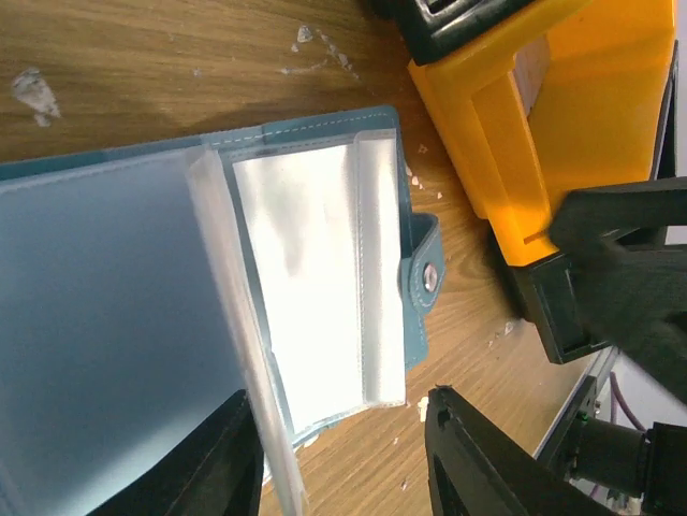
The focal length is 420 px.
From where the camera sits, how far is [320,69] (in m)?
0.144

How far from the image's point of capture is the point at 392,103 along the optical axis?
17.6 centimetres

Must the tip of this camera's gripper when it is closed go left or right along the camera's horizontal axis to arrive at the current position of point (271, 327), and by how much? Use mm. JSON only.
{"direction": "left", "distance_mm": 22}

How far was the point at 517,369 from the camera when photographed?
322 mm

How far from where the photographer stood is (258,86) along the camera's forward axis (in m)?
0.126

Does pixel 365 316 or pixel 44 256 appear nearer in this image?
pixel 44 256

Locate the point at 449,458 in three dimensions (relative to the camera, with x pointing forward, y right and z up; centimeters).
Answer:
(8.1, 2.1, -3.8)

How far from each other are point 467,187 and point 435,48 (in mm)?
90

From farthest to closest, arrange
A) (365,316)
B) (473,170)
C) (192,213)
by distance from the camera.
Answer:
(473,170) → (365,316) → (192,213)

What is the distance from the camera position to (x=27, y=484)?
0.088 meters

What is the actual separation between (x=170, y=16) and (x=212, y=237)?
5.6 cm

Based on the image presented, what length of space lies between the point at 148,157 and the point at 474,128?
0.116m

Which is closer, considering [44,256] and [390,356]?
[44,256]

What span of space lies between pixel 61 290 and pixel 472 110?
140mm

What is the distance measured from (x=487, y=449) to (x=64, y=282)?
0.294ft

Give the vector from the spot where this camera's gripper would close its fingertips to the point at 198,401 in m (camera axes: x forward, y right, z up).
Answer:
(0.020, -0.040, -0.004)

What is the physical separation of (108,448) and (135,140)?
7.4 centimetres

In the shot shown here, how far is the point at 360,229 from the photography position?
0.424 feet

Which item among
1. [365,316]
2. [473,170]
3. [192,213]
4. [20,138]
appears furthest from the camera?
[473,170]

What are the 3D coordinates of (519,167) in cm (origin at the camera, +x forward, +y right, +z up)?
(17.6, 7.5, 4.0)

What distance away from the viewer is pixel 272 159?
11.6 centimetres

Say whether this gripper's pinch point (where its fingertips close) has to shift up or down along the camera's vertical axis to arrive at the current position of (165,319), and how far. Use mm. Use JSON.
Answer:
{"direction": "up", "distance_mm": 20}

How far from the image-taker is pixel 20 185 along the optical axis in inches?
3.28

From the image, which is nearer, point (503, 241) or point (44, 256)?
point (44, 256)

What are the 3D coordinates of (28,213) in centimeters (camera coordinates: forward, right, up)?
(8.5, -6.4, 1.0)

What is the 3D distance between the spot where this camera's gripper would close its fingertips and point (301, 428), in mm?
49

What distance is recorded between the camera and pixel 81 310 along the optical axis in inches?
3.66
